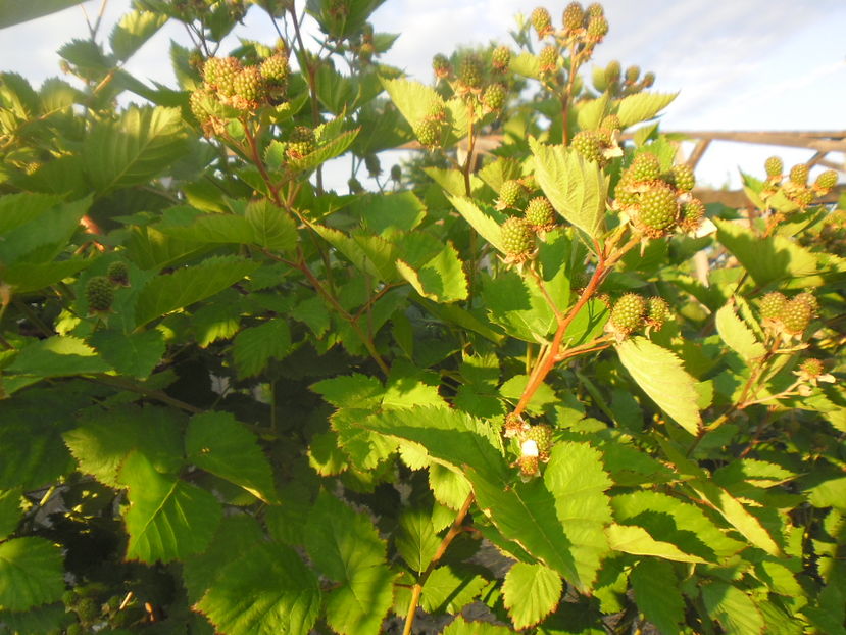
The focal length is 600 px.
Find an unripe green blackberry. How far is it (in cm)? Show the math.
Pixel: (657, 210)
Edges: (653, 237), (661, 187)
Span in the image = √((661 - 653)² + (237 - 187)²) = 51 px
Real span ≈ 1.9 cm
Distance from the camera = focal length × real span / span in the image = 600 × 1.9 / 51 = 22.4 cm
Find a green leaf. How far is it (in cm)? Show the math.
Pixel: (189, 286)
Edges: (135, 310), (257, 262)
Span in the image = √((257 - 135)² + (310 - 262)²) = 131 px
Real span ≈ 6.2 cm
Distance from the camera = focal length × real span / span in the image = 600 × 6.2 / 131 = 28.4 cm
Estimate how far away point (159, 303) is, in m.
0.284
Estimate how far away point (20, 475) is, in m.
0.282
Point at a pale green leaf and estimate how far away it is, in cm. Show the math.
Pixel: (165, 514)
Edges: (122, 465), (199, 552)
Span in the image = √((199 - 122)² + (552 - 465)²) = 116 px
Real span ≈ 5.1 cm
Distance from the camera = focal length × real span / span in the image = 600 × 5.1 / 116 = 26.4 cm
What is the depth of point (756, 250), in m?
0.369
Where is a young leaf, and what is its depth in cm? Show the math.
Pixel: (571, 186)
Edges: (533, 138), (603, 230)
Span in the image = √((603 - 533)² + (230 - 138)²) = 116 px
Real span ≈ 4.5 cm
Distance from the camera = focal length × real span / span in the image = 600 × 4.5 / 116 = 23.3 cm
